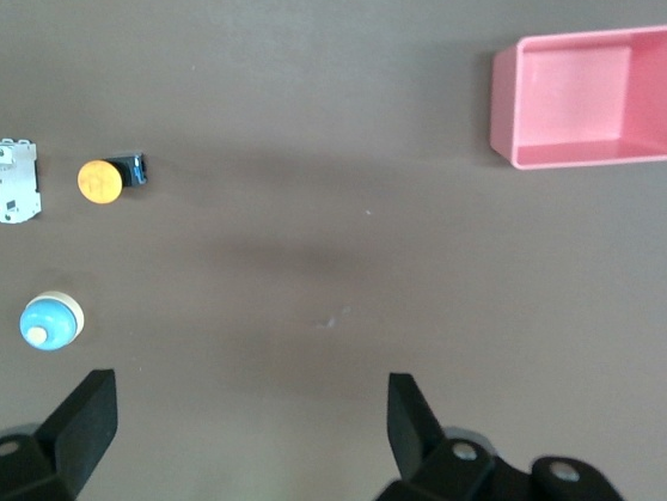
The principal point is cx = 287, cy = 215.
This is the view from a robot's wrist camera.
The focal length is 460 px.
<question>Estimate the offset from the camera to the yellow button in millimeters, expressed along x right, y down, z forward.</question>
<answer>-166, -31, 408</answer>
